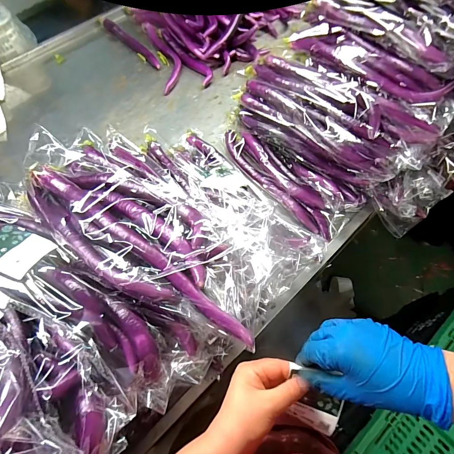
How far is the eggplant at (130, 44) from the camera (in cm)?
94.0
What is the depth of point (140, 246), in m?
0.346
